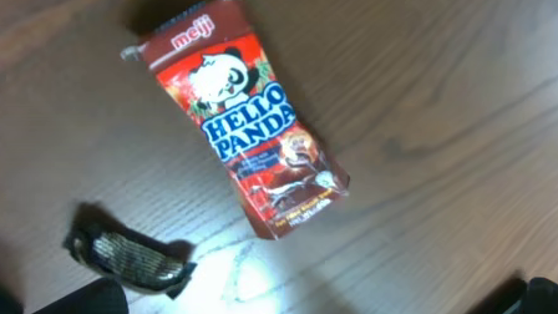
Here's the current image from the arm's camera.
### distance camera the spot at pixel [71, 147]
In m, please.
Approximately 0.267 meters.

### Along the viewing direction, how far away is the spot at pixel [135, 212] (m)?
Approximately 0.283 meters.

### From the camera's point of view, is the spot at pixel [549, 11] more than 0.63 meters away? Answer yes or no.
No.

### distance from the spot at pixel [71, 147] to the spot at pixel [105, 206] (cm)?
Approximately 4.3 centimeters.

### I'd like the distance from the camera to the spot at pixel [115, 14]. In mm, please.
Approximately 256 millimeters.

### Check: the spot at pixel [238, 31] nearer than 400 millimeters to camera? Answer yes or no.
Yes.

